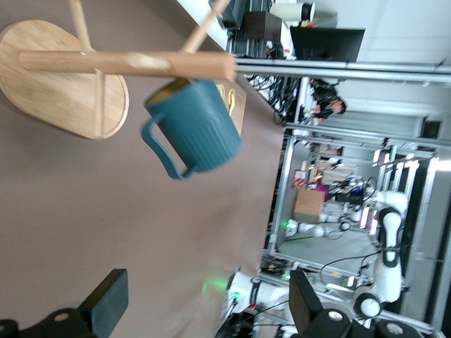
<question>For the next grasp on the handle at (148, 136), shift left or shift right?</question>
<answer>Confirmed: left.</answer>
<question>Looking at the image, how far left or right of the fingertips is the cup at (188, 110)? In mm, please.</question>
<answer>From here, 29 mm left.</answer>
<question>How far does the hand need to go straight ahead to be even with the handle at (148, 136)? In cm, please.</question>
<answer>It's 12.1 cm.</answer>
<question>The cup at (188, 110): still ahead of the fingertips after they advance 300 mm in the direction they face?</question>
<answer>Nope.</answer>
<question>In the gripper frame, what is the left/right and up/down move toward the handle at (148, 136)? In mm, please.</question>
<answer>It's 70 mm left and 88 mm up.</answer>
